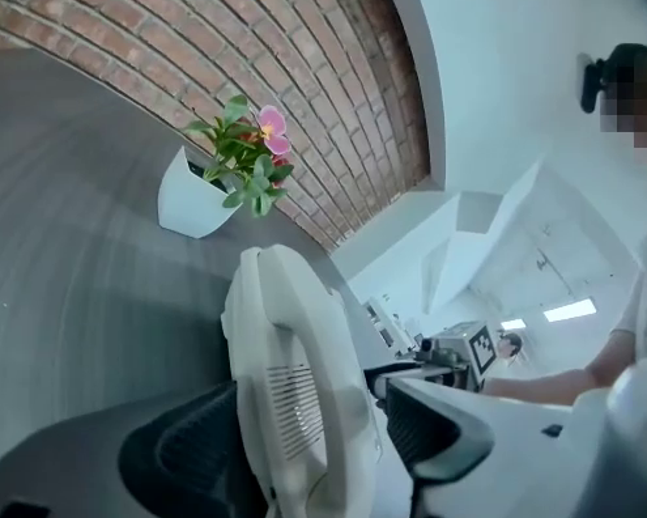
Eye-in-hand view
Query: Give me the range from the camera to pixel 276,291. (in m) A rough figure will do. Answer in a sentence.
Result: I'd estimate 0.12 meters.
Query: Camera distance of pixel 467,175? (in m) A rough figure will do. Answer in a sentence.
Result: I'd estimate 0.86 meters.
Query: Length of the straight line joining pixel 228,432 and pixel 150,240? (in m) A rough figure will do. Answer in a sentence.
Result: I'd say 0.17 meters.
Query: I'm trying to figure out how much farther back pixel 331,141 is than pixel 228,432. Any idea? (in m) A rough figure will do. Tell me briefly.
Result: By about 0.56 meters.
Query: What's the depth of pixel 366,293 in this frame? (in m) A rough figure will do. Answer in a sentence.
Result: Pixel 366,293 sits about 1.23 meters away.
